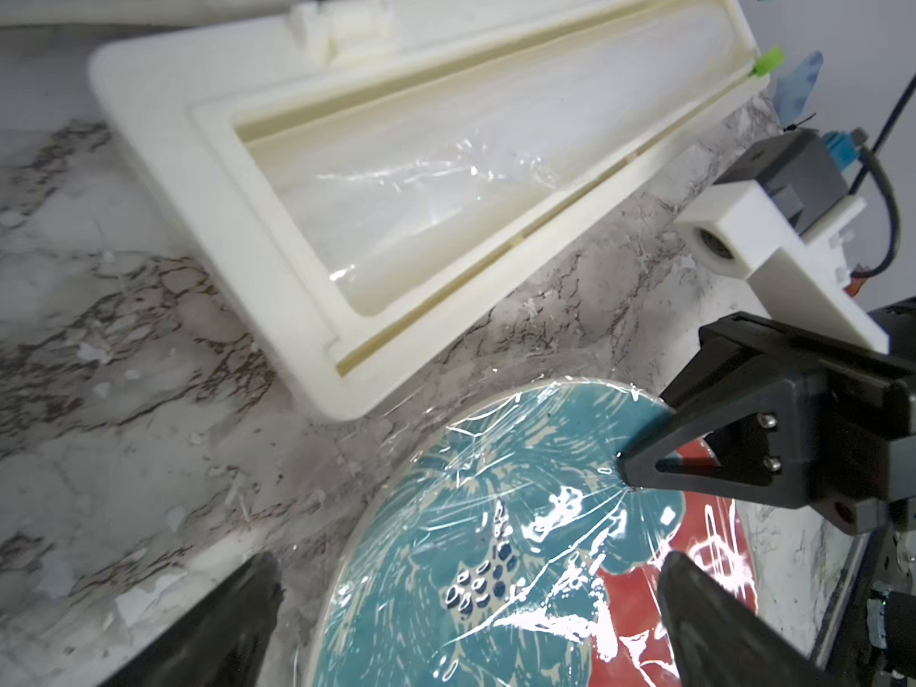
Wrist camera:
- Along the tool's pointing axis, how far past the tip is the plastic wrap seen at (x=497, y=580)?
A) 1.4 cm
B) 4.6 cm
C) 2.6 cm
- B
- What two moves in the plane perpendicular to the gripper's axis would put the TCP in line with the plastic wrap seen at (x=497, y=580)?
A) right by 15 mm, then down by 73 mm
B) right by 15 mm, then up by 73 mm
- A
